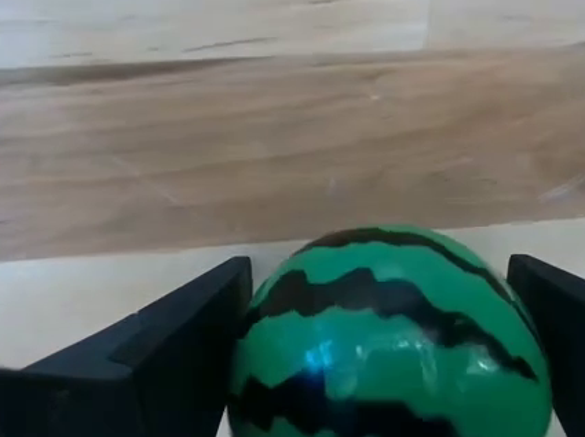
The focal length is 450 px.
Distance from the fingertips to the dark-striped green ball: 1.8 inches.
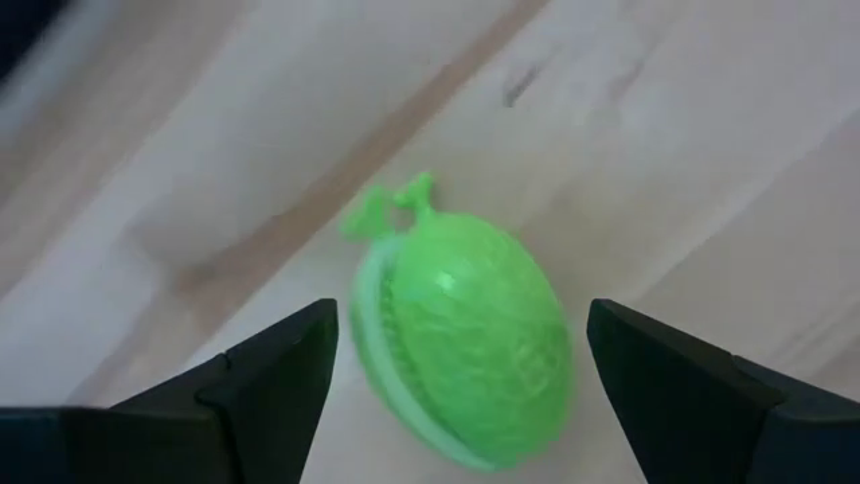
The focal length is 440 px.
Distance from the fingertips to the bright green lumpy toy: 0.4 inches.
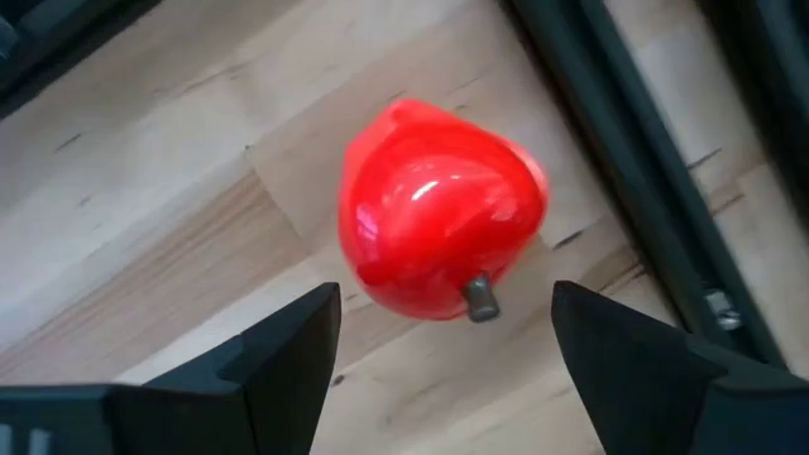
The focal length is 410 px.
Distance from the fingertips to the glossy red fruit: 1.2 inches.
